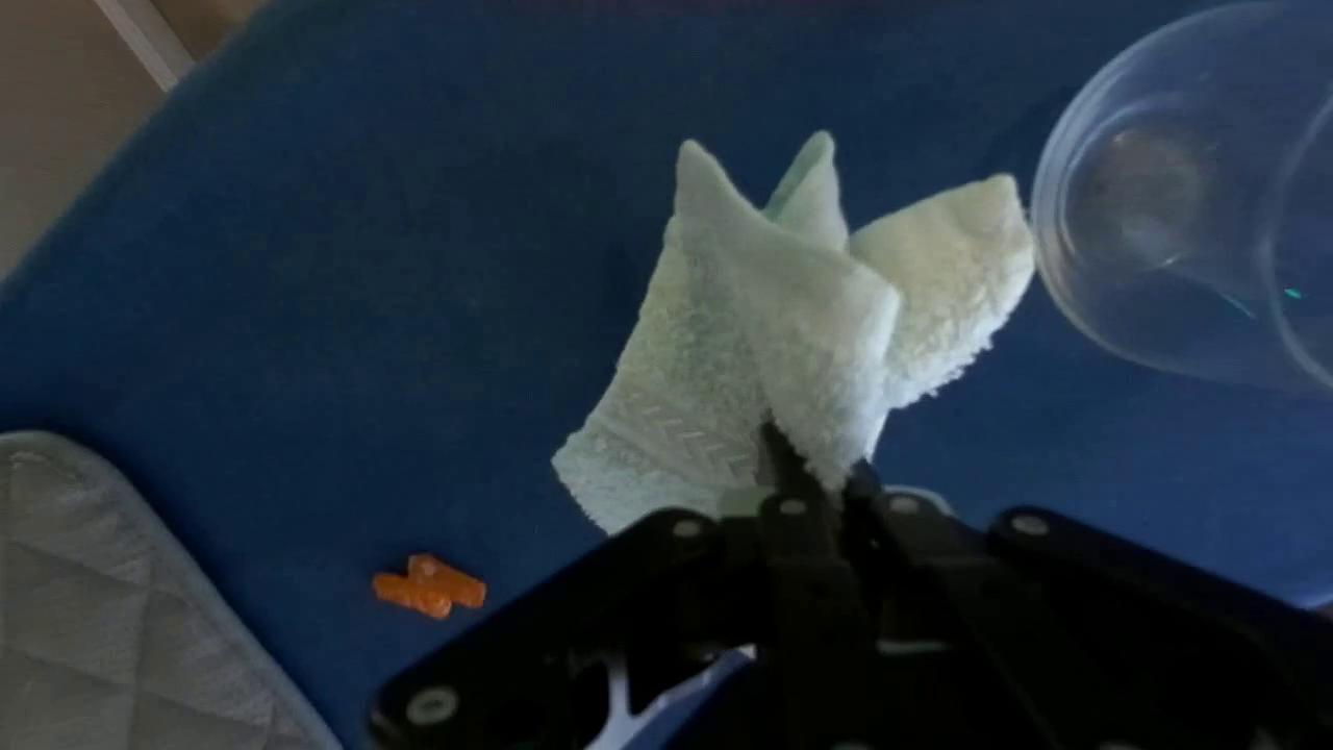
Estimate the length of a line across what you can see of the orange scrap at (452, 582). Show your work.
Actual span ≈ 3.1 cm
Opposite edges: (409, 562), (485, 598)
Span in the image = sqrt((485 - 409)^2 + (598 - 562)^2) = 84 px
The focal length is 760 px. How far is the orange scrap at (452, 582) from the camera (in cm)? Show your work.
Depth = focal length * actual span / span in the image = 760 * 3.1 / 84 = 28.0 cm
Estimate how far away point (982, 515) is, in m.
0.271
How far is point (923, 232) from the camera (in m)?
0.151
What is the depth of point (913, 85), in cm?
22.4
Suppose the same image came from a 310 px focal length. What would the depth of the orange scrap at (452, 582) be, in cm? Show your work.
Depth = focal length * actual span / span in the image = 310 * 3.1 / 84 = 11.4 cm
